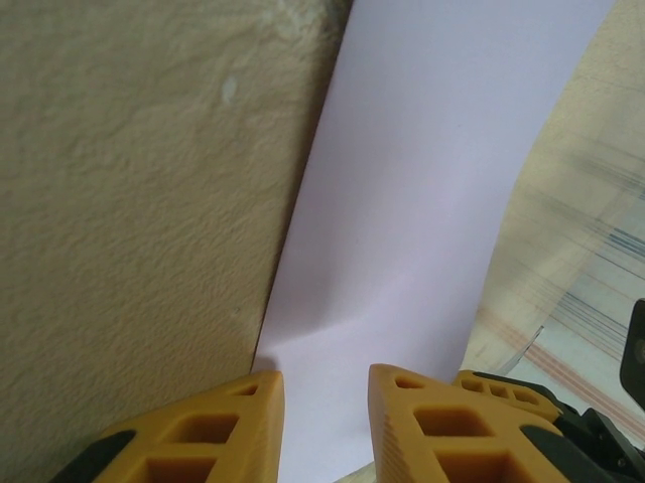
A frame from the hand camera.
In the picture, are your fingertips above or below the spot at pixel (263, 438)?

above

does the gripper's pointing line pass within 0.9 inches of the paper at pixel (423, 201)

nope

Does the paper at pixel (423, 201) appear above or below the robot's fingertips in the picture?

above

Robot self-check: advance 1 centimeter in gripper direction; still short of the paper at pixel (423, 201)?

yep

